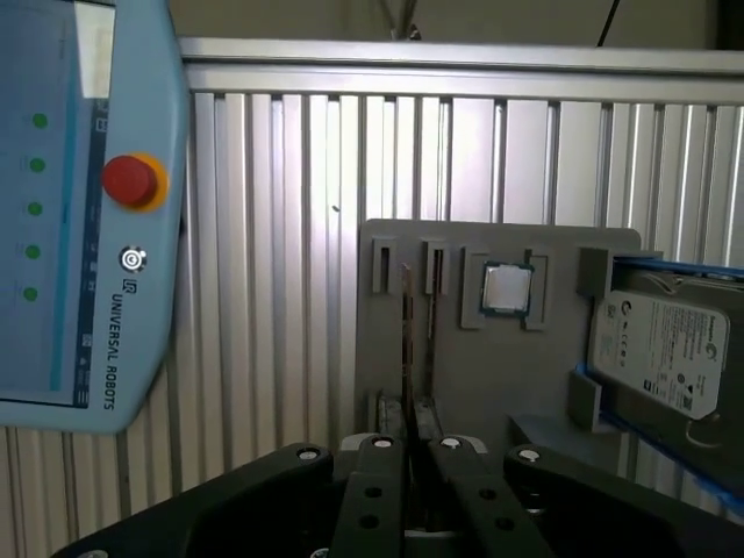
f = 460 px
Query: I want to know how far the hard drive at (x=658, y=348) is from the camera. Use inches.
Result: 10.4 in
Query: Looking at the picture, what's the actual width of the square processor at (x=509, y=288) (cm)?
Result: 3.3 cm
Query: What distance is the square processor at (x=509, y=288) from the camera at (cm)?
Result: 32.1 cm
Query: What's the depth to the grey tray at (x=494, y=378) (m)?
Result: 0.340 m
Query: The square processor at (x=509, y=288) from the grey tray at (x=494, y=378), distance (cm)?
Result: 6.9 cm
